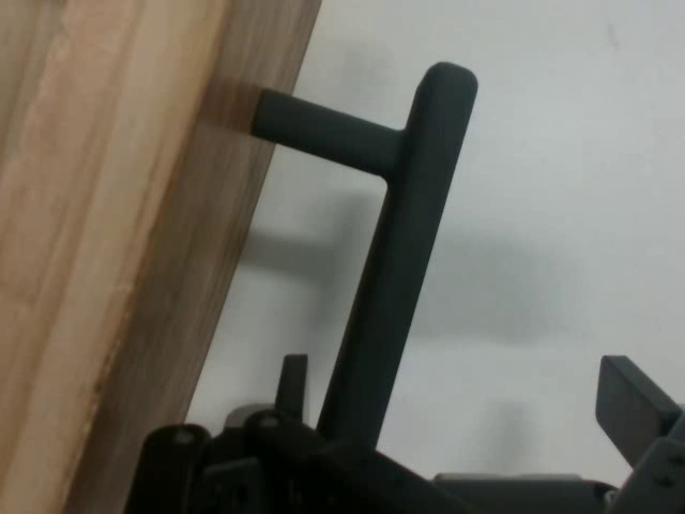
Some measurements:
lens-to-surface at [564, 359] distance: 24.9 centimetres.
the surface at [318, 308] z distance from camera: 25.0 centimetres.
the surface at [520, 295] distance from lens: 25.1 centimetres.
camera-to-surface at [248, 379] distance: 24.7 centimetres.
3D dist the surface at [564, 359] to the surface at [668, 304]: 4.5 centimetres.
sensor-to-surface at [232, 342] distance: 24.8 centimetres.
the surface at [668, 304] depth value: 24.9 centimetres.
